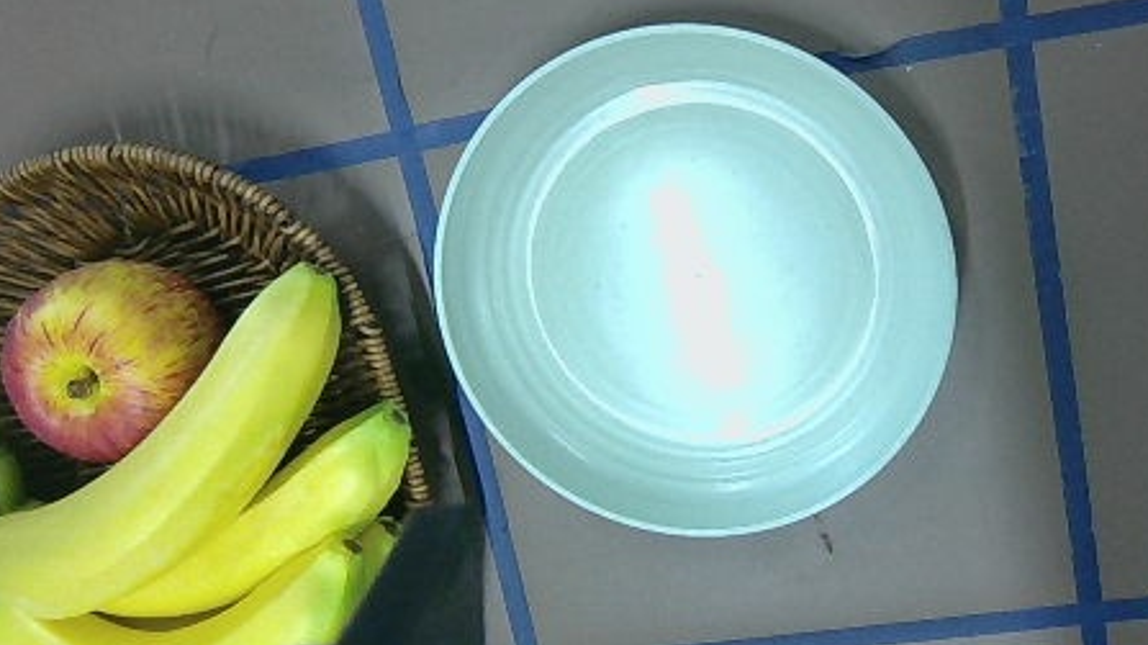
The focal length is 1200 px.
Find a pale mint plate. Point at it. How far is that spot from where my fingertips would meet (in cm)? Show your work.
Where the fingertips would meet: pixel (838, 524), depth ≈ 15.9 cm
Pale mint plate: pixel (694, 247), depth ≈ 46.1 cm
Ahead = object depth − fingertip depth = 46.1 − 15.9 = 30.2 cm
Right of the fingertips ≈ -3.3 cm
Down from the fingertips ≈ -3.3 cm
Distance = √(ahead² + right² + down²) = √(30.2² + (-3.3)² + (-3.3)²) = 30.6 cm
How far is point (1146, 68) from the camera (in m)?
0.433
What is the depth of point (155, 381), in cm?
43.0
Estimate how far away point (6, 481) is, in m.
0.476
